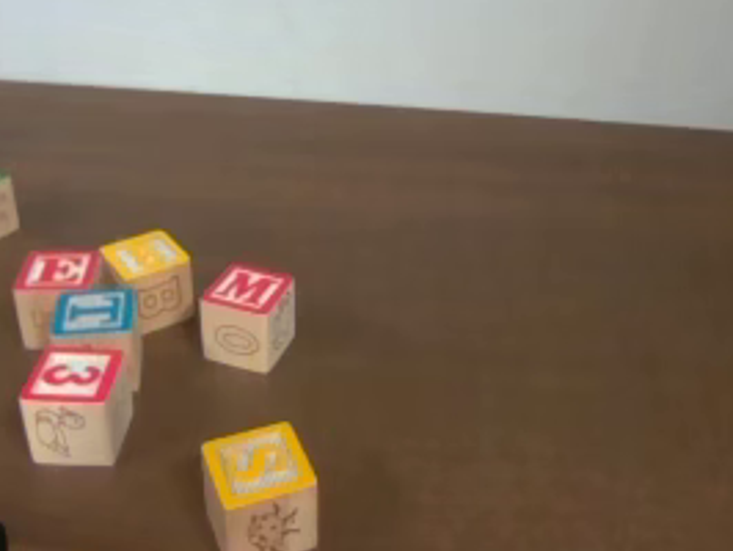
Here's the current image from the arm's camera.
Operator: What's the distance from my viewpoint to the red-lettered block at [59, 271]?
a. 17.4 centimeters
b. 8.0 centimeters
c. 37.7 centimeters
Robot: c. 37.7 centimeters
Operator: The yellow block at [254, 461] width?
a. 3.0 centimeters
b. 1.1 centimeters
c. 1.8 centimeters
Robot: a. 3.0 centimeters
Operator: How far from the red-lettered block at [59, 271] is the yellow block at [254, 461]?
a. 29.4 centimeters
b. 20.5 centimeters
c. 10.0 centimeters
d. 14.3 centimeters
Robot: d. 14.3 centimeters
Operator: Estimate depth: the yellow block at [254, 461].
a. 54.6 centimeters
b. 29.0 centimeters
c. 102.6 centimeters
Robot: b. 29.0 centimeters
